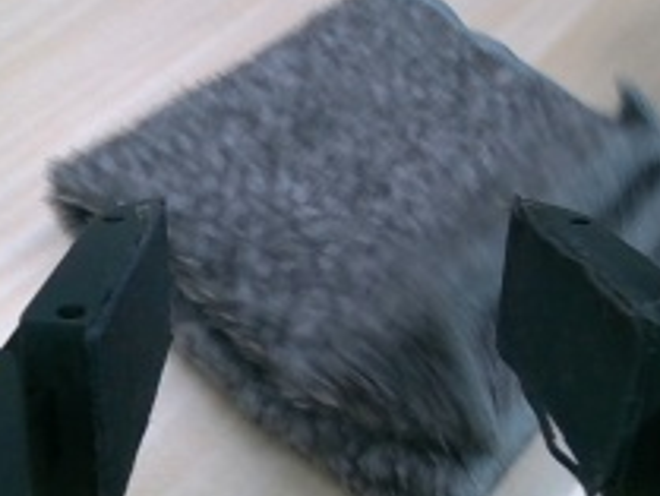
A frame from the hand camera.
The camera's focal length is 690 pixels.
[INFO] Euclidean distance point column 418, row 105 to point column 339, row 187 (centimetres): 5
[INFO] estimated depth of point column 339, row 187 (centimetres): 19
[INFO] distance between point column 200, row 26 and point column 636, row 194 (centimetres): 17
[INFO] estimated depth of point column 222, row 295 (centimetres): 17
